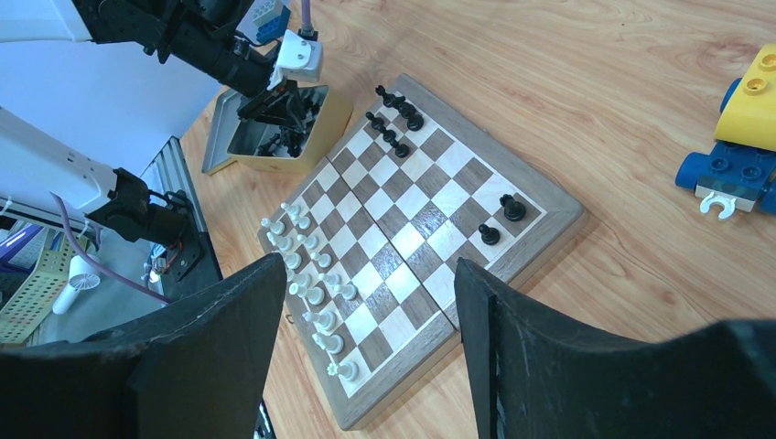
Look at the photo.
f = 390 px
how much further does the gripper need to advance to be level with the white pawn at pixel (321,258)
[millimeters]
165 mm

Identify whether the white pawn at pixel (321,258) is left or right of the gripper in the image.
left

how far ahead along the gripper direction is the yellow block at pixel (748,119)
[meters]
0.103 m

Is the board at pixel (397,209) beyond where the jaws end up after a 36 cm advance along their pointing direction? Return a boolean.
false

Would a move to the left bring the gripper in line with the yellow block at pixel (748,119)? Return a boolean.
false

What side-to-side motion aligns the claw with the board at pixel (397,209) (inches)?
0.7 in to the right

